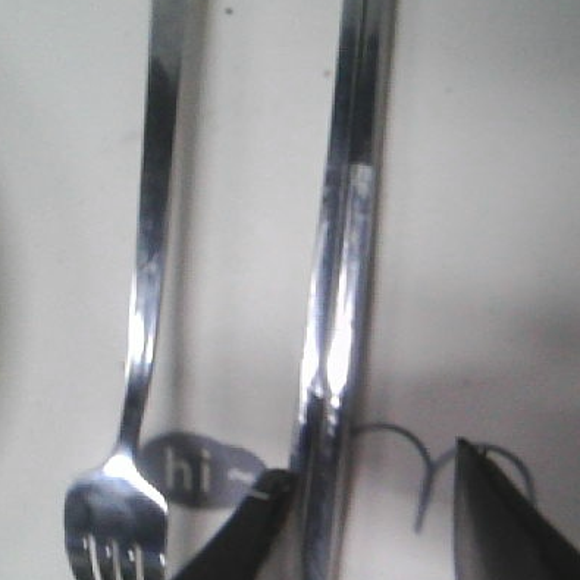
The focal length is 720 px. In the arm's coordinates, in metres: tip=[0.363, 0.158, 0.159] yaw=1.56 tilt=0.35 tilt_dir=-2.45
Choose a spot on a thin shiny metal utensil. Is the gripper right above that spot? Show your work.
Thin shiny metal utensil: at (339, 281)
Going straight down, the gripper lands at: (426, 453)
Gap right in the image: about -0.017 m
Gap up in the image: about 0.037 m
Image right, in the arm's axes = (cos(yaw), sin(yaw)) = (cos(1.56), sin(1.56)) = (0.011, 1.000)
Image up, in the arm's axes = (-sin(yaw), cos(yaw)) = (-1.000, 0.011)
Move = gap right * image right + gap up * image up = -0.017 * (0.011, 1.000) + 0.037 * (-1.000, 0.011) = (-0.037, -0.017) m
New position = tip + move = (0.363, 0.158) + (-0.037, -0.017) = (0.326, 0.141) m
Length of the move = sqrt((-0.037)^2 + (-0.017)^2) = 0.041 m
Lined up (within 0.02 m)? 0.041 >= 0.02, so no
